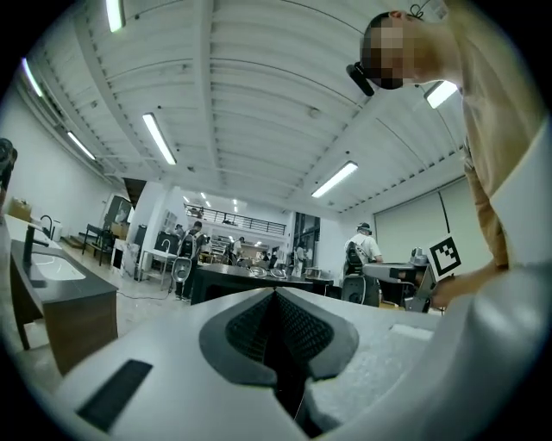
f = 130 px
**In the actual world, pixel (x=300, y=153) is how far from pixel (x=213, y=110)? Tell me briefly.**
Estimated: 155 cm.

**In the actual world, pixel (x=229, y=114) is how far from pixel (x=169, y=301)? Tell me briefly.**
Estimated: 325 cm.

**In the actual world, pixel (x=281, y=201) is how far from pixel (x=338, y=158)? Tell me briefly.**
Estimated: 204 cm.

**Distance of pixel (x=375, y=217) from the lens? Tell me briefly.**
I'd say 300 cm.

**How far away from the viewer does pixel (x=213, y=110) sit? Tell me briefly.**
Estimated at 142 cm.

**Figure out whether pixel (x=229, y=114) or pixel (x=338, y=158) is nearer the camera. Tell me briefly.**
It looks like pixel (x=229, y=114) is nearer.

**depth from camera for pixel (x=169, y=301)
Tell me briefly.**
About 174 cm.

